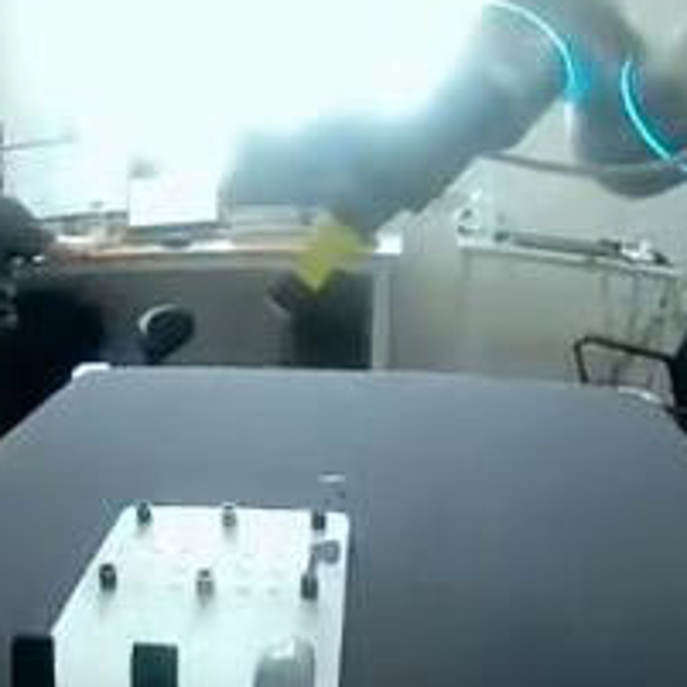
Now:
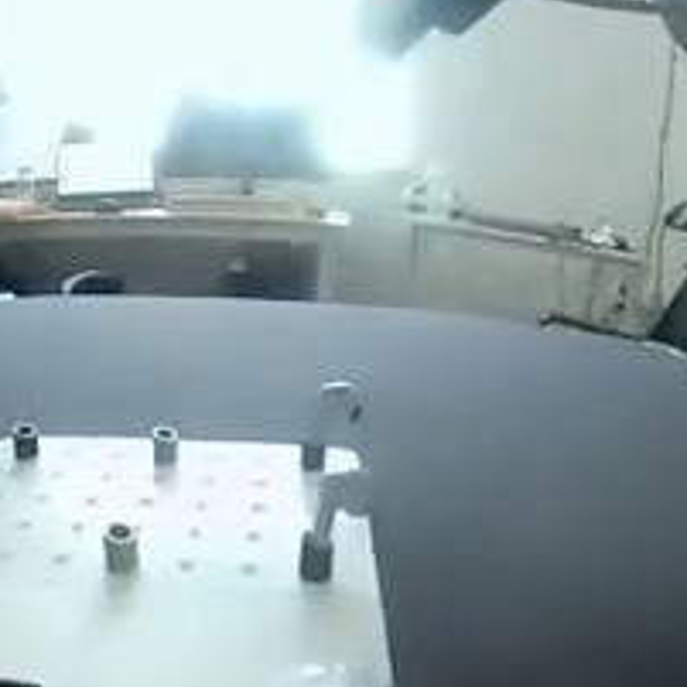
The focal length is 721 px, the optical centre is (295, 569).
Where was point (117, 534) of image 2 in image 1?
[203, 575]
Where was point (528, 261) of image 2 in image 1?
[570, 280]
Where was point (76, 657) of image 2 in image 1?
[185, 639]
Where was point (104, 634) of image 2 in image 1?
[198, 627]
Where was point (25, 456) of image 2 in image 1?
[144, 522]
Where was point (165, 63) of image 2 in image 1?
[221, 97]
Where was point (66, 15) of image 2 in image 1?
[124, 54]
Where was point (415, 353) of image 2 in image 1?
[416, 420]
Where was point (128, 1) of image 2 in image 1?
[181, 39]
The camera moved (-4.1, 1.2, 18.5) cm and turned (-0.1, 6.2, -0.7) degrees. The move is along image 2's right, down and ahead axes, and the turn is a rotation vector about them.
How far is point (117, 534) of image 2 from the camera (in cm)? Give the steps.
Match in image 1: (203, 575)
Lens distortion: small
Without the rotation = (203, 575) rotated by (0.1, -6.2, 0.7) degrees = (122, 572)
Shift in y = 572 - 534 = 38 px
Pixels from centre = 572 - 569 = 3 px
Depth = (focal length · move down - pixels from centre · move ahead) / shift = (721 · 1.2 - 3 · 18.5) / 38 = (865.2 - 55.5) / 38 = 809.7 / 38 = 21.3 cm
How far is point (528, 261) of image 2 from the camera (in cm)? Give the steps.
Match in image 1: (570, 280)
Lens distortion: too large to triangulate
Depth by eye ≈ 216.4 cm
